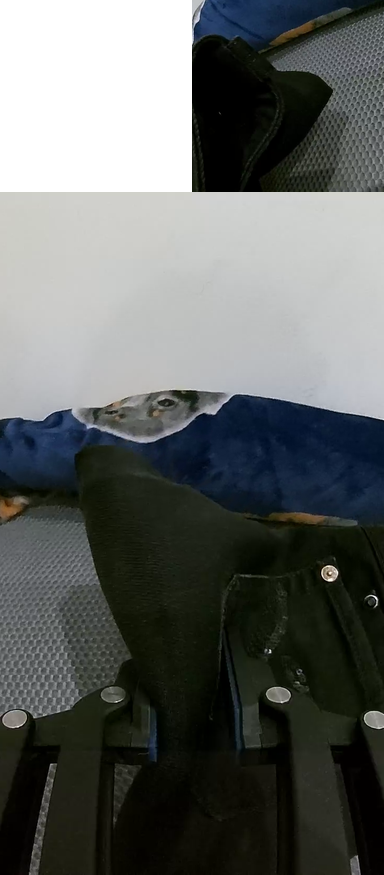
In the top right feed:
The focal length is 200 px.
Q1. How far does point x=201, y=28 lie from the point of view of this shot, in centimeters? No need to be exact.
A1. That's 35 centimeters.

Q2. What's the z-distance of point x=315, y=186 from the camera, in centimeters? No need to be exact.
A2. I'd say 17 centimeters.

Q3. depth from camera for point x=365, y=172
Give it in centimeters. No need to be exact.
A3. I'd say 15 centimeters.

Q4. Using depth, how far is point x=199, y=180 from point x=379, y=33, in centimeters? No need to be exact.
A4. It comes to 22 centimeters.

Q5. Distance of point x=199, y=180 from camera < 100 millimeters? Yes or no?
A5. Yes.

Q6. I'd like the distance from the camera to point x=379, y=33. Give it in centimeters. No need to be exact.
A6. Depth: 20 centimeters.

